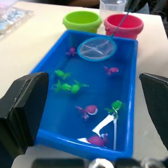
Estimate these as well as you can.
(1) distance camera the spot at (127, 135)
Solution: About 17.7 centimetres
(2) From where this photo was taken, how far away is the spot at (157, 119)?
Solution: About 7.7 centimetres
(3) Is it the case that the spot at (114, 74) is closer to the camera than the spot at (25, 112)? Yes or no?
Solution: No
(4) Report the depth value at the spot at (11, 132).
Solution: About 5.8 centimetres
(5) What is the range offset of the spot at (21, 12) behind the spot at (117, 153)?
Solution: About 43.5 centimetres
